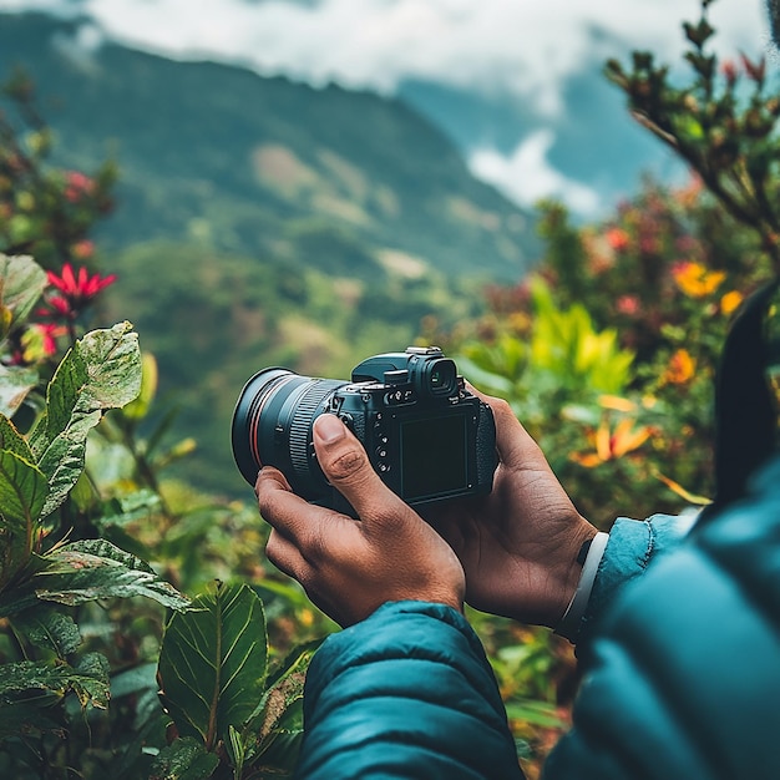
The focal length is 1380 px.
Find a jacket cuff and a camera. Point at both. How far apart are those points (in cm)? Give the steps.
Jacket cuff: at (629, 560), depth ≈ 92.3 cm
Camera: at (381, 419), depth ≈ 94.8 cm
Gap in the image plane ≈ 19.1 cm
Depth gap = 94.8 - 92.3 = 2.5 cm
Distance = √(gap in the image plane² + depth gap²) = √(19.1² + 2.5²) = 19.3 cm
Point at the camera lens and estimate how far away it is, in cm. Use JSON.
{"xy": [280, 428], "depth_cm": 99.0}
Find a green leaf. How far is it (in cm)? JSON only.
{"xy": [82, 403], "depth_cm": 83.5}
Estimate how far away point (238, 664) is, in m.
0.827
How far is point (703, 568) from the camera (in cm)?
60.5
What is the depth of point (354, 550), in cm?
83.4
